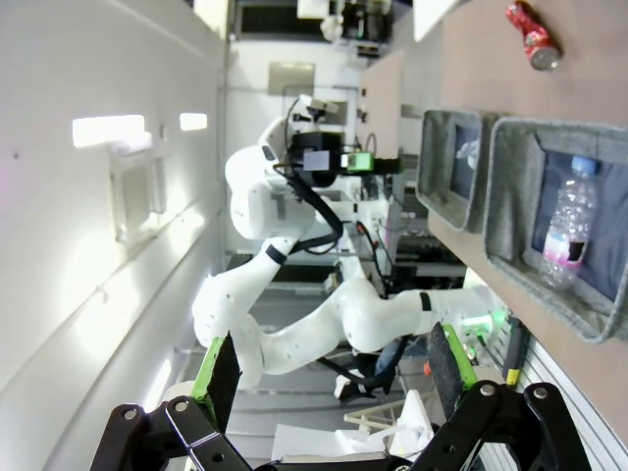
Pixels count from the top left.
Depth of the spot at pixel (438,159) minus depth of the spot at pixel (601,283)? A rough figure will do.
49 centimetres, approximately.
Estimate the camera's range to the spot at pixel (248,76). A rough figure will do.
I'd estimate 557 centimetres.
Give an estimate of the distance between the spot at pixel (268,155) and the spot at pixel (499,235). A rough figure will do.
roughly 39 centimetres
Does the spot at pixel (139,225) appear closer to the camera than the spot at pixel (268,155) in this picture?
no
